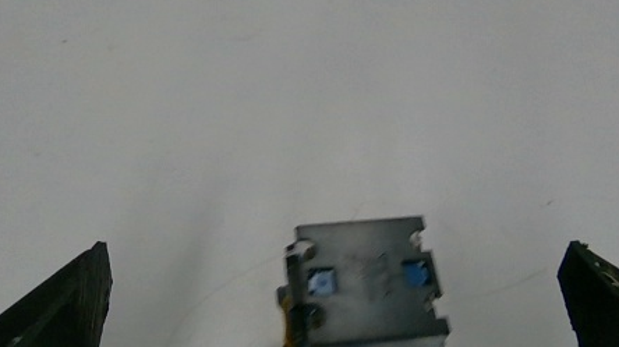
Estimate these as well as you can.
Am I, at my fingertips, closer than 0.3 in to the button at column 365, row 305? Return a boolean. false
